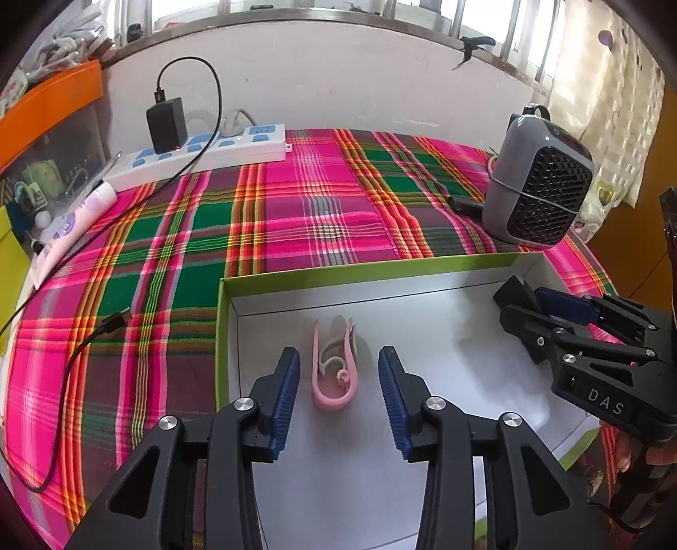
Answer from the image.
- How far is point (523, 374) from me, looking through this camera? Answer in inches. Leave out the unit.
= 5.5
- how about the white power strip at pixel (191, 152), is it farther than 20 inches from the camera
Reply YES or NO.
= NO
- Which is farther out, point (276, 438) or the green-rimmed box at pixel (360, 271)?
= green-rimmed box at pixel (360, 271)
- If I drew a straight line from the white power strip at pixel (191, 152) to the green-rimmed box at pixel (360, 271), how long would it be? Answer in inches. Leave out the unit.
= 10.1
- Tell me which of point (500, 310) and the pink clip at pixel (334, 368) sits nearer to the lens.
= pink clip at pixel (334, 368)
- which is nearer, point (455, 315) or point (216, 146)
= point (455, 315)
